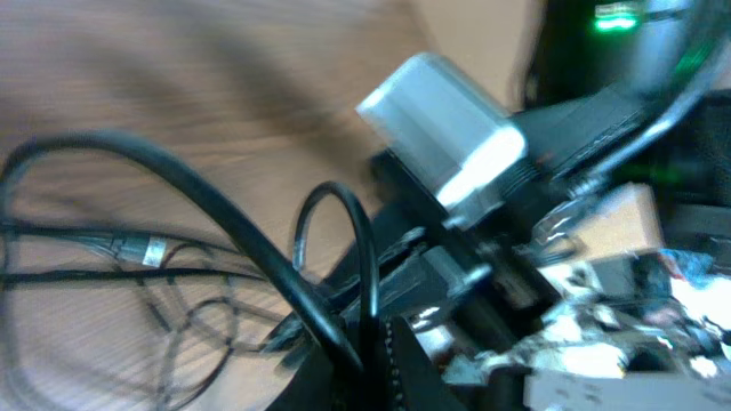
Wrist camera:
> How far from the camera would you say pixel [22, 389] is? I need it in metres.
0.263
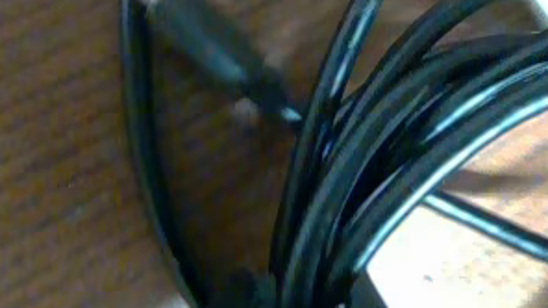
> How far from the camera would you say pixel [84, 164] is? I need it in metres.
0.102
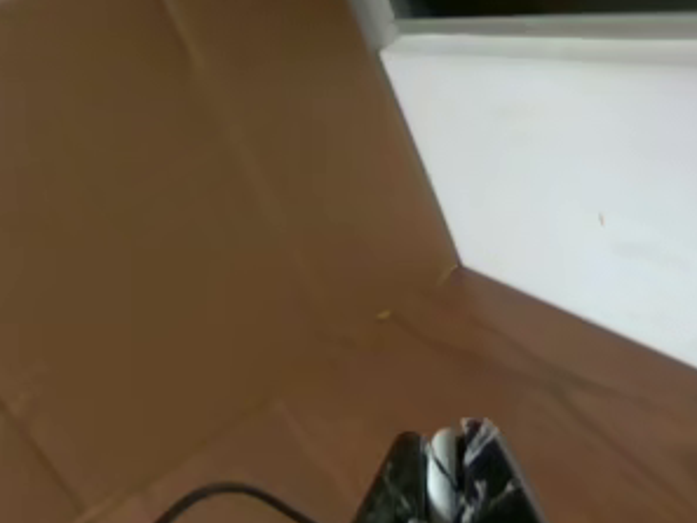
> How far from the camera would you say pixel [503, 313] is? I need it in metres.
1.013
